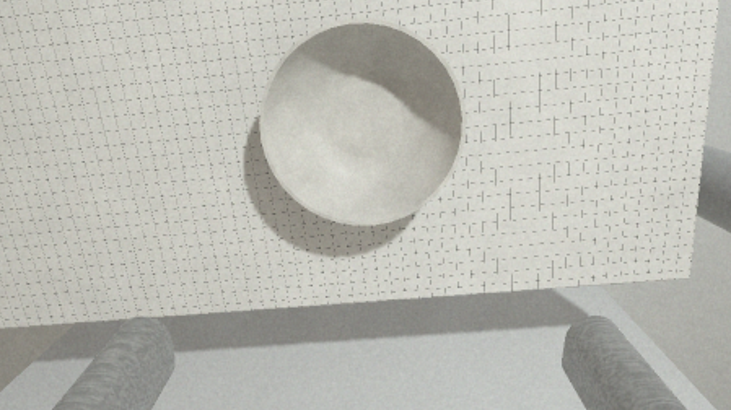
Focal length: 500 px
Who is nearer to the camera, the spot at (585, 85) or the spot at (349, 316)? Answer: the spot at (585, 85)
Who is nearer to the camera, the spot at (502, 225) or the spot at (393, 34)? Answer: the spot at (393, 34)
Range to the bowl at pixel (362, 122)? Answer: 16.1 inches
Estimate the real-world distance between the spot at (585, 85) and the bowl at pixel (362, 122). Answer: 7.1 inches
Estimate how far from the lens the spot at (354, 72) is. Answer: 15.6 inches
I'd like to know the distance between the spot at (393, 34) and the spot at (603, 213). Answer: 9.4 inches
